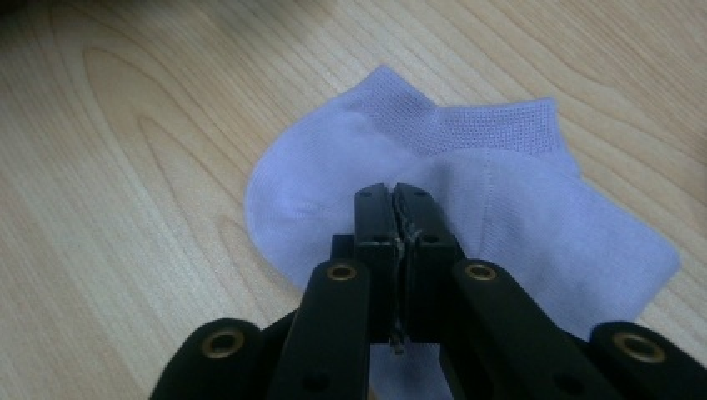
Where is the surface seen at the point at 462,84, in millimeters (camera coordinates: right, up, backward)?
(39, 41, -128)

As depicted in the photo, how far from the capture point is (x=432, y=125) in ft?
0.376

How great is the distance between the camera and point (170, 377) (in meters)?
0.051

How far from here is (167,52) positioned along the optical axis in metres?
0.134

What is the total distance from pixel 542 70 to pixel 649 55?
0.130 ft

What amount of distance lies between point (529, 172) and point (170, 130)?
117 mm

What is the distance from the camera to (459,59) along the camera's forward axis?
0.131 metres

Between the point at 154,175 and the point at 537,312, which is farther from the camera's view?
the point at 154,175

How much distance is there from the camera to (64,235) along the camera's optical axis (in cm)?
11.5

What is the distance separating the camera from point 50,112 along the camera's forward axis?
0.418 ft

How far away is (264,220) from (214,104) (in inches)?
1.90

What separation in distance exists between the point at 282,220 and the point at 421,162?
0.047 meters

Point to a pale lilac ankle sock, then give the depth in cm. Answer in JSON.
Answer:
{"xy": [516, 217], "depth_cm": 8.8}

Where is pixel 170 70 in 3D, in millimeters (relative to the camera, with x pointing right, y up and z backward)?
(-66, 47, -132)

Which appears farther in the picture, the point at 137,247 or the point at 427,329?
the point at 137,247

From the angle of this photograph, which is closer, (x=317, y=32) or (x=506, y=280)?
(x=506, y=280)

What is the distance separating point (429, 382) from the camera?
0.085 meters

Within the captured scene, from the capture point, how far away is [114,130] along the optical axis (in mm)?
125
